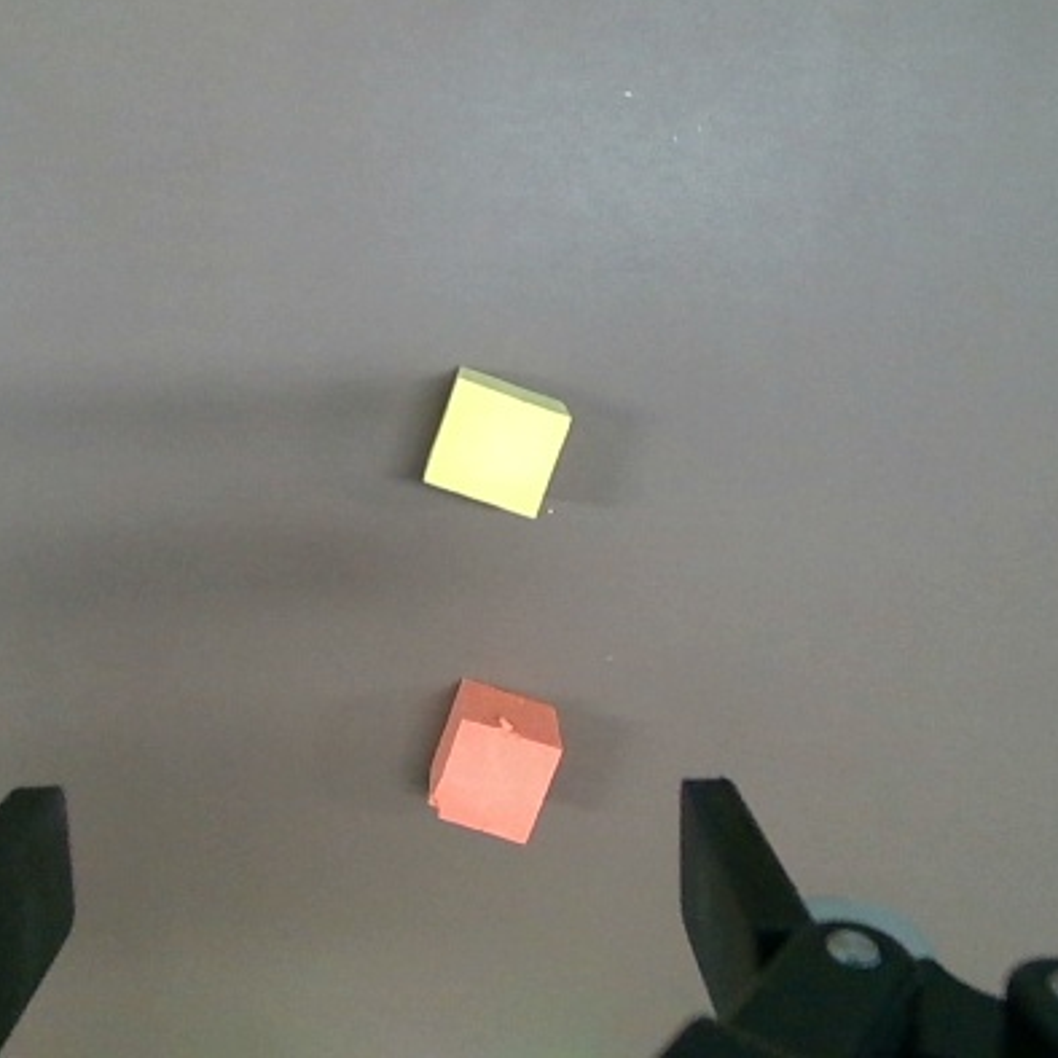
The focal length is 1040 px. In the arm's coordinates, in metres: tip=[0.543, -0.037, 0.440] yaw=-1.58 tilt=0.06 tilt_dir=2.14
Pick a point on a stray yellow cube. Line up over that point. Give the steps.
Stray yellow cube: at (503, 433)
Going straight down, the gripper lands at: (455, 423)
Offset right in the image ≈ 0.025 m
Offset up in the image ≈ -0.005 m
Image right, in the arm's axes = (cos(yaw), sin(yaw)) = (cos(-1.58), sin(-1.58)) = (-0.009, -1.000)
Image up, in the arm's axes = (-sin(yaw), cos(yaw)) = (1.000, -0.009)
Move = offset right × image right + offset up × image up = 0.025 × (-0.009, -1.000) + (-0.005) × (1.000, -0.009) = (-0.005, -0.025) m
Target = tip + move = (0.543, -0.037) + (-0.005, -0.025) = (0.538, -0.062) m
Distance to move = √((-0.005)² + (-0.025)²) = 0.025 m
Lined up already (within 0.02 m)? 0.025 ≥ 0.02, so no
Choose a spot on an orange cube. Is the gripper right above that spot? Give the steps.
Orange cube: at (498, 755)
Going straight down, the gripper lands at: (455, 423)
Offset right in the image ≈ 0.022 m
Offset up in the image ≈ -0.185 m
Image right, in the arm's axes = (cos(yaw), sin(yaw)) = (cos(-1.58), sin(-1.58)) = (-0.009, -1.000)
Image up, in the arm's axes = (-sin(yaw), cos(yaw)) = (1.000, -0.009)
Move = offset right × image right + offset up × image up = 0.022 × (-0.009, -1.000) + (-0.185) × (1.000, -0.009) = (-0.185, -0.020) m
Target = tip + move = (0.543, -0.037) + (-0.185, -0.020) = (0.358, -0.057) m
Distance to move = √((-0.185)² + (-0.020)²) = 0.186 m
Lined up (within 0.02 m)? 0.186 ≥ 0.02, so no
